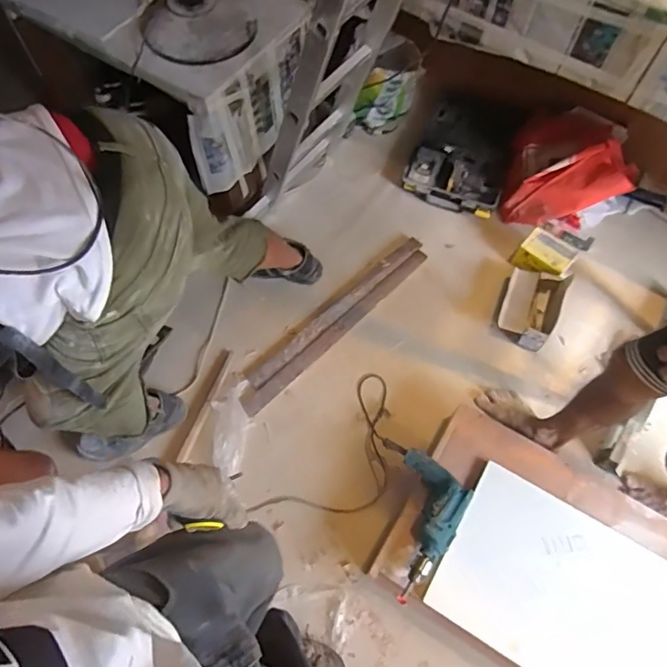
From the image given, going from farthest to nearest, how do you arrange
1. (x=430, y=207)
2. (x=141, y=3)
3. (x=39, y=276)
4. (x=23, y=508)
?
(x=430, y=207)
(x=141, y=3)
(x=39, y=276)
(x=23, y=508)

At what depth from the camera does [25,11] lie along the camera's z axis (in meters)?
1.456

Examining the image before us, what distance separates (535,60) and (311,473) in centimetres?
117.1

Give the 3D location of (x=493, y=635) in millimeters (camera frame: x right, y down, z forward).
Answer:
(363, 688, 1172)

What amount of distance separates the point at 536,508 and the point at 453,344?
502 mm

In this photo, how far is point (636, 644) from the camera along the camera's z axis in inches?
44.36

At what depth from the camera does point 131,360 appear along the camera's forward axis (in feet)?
2.788

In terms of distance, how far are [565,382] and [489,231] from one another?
53.0 cm

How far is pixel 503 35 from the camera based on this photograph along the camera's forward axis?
1.197 m

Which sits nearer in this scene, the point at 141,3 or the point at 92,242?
the point at 92,242

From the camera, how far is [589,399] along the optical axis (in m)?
1.191

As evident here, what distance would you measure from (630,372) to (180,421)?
1116 mm

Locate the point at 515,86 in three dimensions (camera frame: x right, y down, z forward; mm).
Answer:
(632, -859, 1789)

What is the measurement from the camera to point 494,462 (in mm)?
1288

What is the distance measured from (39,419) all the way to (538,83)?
5.899 ft

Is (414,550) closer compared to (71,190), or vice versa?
(71,190)

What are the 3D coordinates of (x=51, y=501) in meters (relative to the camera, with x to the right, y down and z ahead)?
(-0.244, 0.146, 0.446)

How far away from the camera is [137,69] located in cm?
132.7

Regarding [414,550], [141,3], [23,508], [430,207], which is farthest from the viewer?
[430,207]

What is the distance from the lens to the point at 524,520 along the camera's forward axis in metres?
1.240

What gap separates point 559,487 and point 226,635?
37.98 inches

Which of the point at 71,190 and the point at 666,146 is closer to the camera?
the point at 71,190

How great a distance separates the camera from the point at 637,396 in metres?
1.077
